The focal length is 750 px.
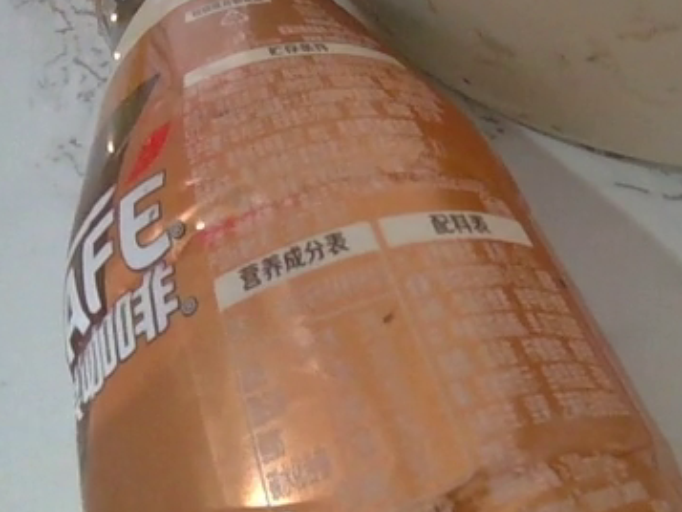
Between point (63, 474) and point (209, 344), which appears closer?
point (209, 344)

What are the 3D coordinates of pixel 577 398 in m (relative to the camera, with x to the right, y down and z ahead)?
(0.021, 0.013, 0.065)

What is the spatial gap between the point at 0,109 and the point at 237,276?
0.134m

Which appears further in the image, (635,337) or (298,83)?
(635,337)

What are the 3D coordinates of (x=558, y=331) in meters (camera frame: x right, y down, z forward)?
(0.021, 0.007, 0.070)

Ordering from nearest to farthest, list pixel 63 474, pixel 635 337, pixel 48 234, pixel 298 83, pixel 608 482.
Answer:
pixel 608 482 → pixel 298 83 → pixel 635 337 → pixel 63 474 → pixel 48 234

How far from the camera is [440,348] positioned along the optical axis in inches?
2.56

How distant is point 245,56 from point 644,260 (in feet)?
0.212

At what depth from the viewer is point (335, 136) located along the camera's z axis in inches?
3.09

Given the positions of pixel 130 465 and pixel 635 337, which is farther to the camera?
pixel 635 337

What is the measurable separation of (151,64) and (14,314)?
0.275 ft

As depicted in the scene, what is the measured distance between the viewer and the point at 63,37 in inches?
7.23

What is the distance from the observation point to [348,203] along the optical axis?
0.240 feet

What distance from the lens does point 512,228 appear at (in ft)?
0.255

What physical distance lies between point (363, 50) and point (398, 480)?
0.178 feet

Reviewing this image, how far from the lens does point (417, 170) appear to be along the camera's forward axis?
0.077 meters

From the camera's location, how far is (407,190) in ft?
0.246

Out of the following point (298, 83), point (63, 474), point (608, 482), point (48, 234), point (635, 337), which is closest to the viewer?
point (608, 482)

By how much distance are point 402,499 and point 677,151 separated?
74 mm

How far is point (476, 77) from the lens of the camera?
117mm

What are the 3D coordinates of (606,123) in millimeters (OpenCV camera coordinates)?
(39, -19, 107)

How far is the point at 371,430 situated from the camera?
0.062m
